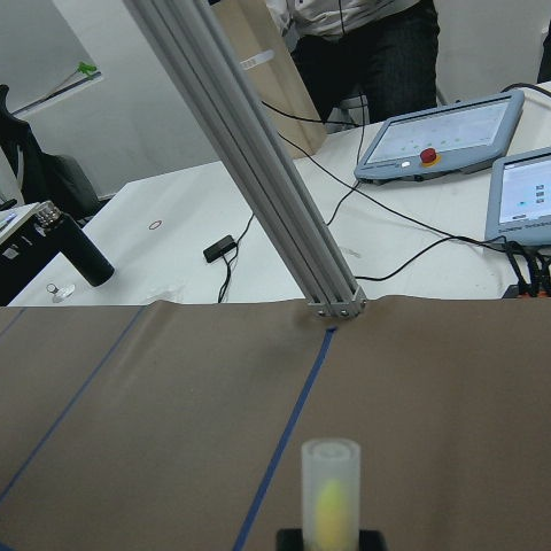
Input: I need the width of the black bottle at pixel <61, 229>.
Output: 0.07 metres
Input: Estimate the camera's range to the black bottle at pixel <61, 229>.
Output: 1.22 metres
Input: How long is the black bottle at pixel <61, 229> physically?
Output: 0.23 metres
